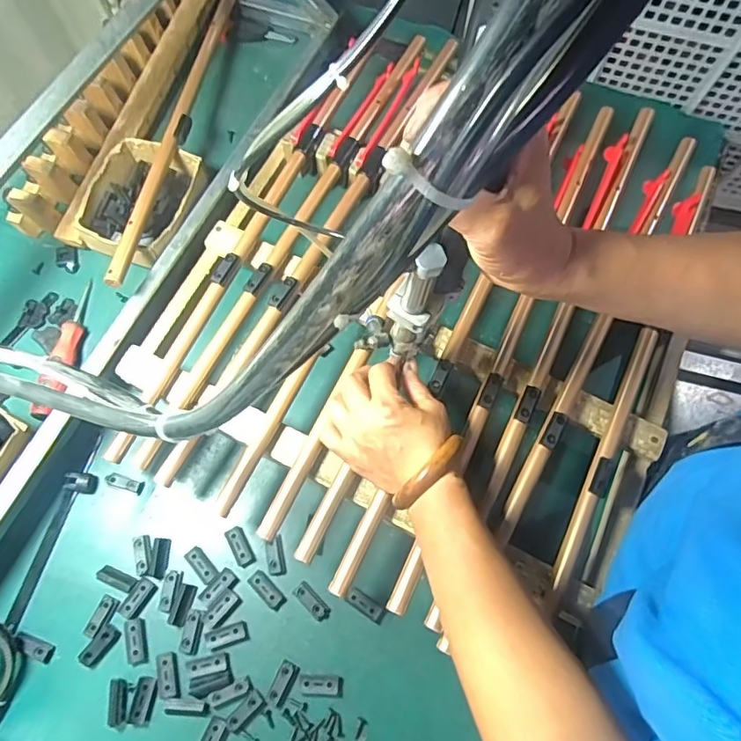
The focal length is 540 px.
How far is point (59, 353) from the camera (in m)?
0.55
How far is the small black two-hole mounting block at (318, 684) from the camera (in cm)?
47.1
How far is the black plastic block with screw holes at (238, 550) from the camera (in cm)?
51.0
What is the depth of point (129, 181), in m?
0.59
